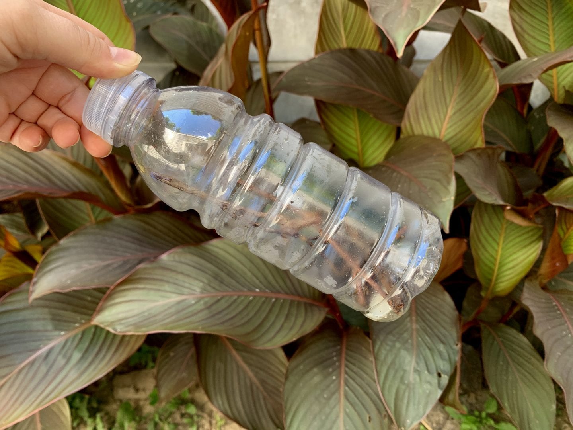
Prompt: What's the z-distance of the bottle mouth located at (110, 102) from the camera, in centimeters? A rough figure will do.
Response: 28 centimeters.

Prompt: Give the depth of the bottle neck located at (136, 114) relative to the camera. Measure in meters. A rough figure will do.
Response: 0.30 meters.

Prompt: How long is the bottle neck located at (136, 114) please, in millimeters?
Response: 41 millimeters.

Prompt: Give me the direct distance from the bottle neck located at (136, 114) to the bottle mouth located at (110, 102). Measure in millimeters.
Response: 22 millimeters.

